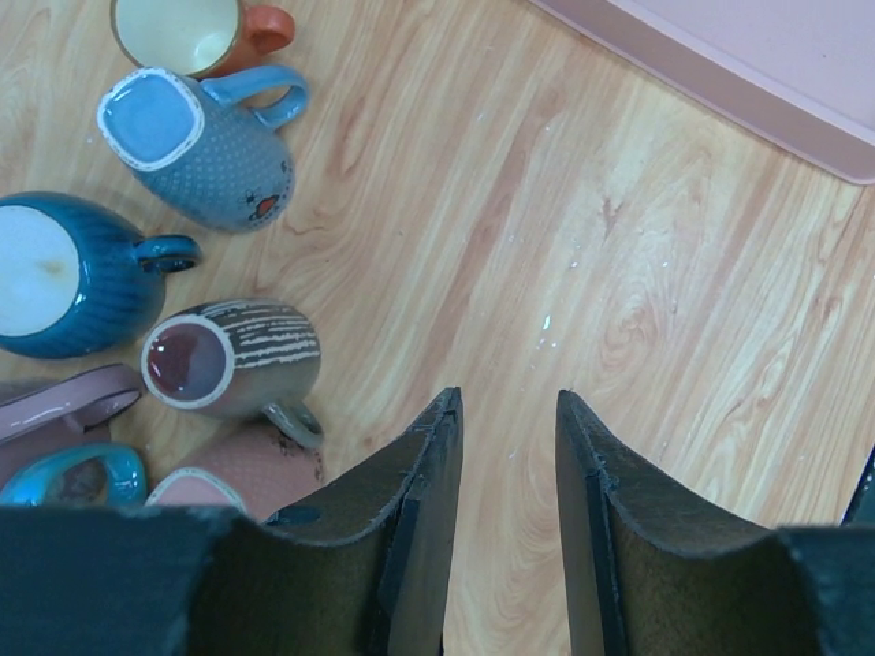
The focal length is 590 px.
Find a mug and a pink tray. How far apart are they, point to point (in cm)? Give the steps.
Mug: pixel (54, 269), depth: about 27.9 cm
Pink tray: pixel (838, 74), depth: about 34.3 cm
Gap in the image plane: about 42.8 cm
Depth gap = 34.3 - 27.9 = 6.4 cm
Straight-line distance = sqrt(gap in the image plane^2 + depth gap^2) = sqrt(42.8^2 + 6.4^2) = 43.3 cm
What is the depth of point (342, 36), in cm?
34.8
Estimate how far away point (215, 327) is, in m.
0.259
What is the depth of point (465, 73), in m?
0.350
